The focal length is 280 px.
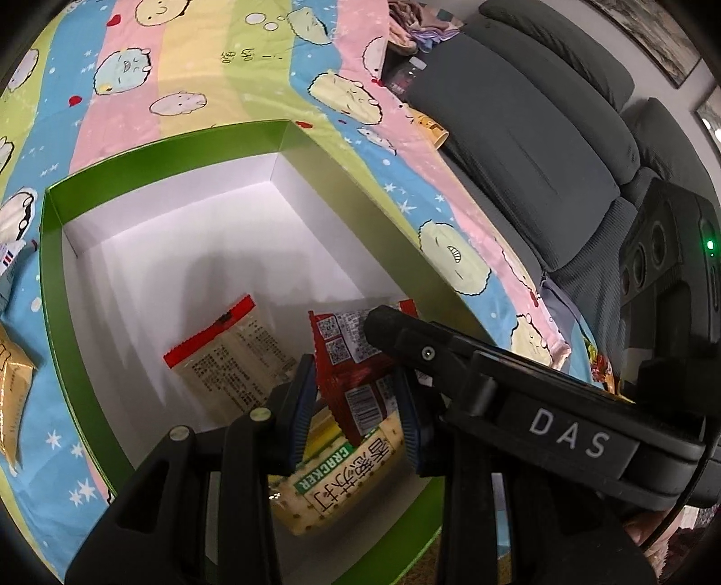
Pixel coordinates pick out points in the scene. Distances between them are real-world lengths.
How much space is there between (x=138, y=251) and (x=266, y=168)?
0.441 feet

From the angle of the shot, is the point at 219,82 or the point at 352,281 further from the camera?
the point at 219,82

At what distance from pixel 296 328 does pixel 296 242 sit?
2.99 inches

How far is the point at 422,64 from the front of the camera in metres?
0.468

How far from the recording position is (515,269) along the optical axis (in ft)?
1.409

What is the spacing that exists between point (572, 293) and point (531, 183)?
300 millimetres

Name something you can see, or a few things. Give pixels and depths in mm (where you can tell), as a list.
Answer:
- red snack packet (349,360): 118 mm
- striped cartoon blanket (203,68)
- cracker pack (336,479): 126 mm
- green box (168,143): 130 mm
- golden packet (14,401)
- beige red-edged packet (230,356): 150 mm

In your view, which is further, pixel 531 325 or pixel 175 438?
pixel 531 325

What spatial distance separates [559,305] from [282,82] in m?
0.752

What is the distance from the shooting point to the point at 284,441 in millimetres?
66

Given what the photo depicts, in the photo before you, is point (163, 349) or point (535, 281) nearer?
point (163, 349)

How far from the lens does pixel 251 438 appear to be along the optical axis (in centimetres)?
6.3

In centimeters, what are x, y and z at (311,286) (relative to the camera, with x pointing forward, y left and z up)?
(20.8, 3.8, 0.6)

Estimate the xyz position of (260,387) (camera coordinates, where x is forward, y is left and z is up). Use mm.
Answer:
(148, 59, -55)

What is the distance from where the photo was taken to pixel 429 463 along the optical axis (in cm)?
6.0

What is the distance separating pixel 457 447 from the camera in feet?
0.192

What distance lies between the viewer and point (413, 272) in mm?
181

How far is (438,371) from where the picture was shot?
0.085 meters
